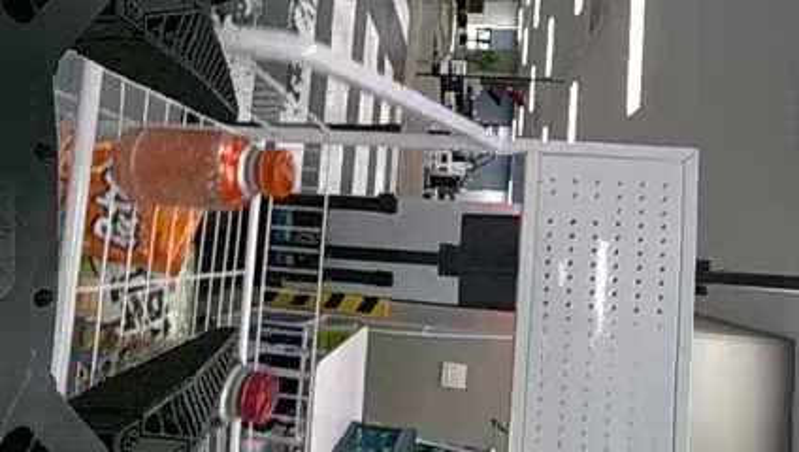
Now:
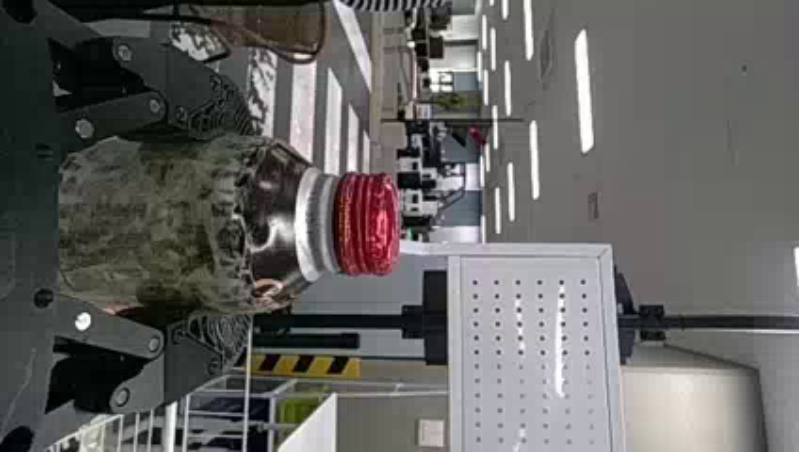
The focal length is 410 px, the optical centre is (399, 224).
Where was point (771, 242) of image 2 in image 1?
out of view
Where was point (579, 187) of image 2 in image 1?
hidden
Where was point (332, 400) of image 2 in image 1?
[363, 332]
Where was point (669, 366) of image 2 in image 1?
[699, 331]
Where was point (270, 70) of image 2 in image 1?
[311, 9]
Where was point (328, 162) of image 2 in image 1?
[362, 113]
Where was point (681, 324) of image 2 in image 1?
[723, 280]
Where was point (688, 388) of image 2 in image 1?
[716, 353]
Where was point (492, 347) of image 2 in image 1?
[566, 243]
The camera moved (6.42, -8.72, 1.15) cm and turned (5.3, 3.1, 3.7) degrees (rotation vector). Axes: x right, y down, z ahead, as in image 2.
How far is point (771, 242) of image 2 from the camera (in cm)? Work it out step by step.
Match in image 1: out of view, so can't triangulate
Estimated depth: about 181.7 cm
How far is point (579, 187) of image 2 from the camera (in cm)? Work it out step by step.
Match in image 1: hidden, so can't triangulate
Estimated depth: about 429.1 cm
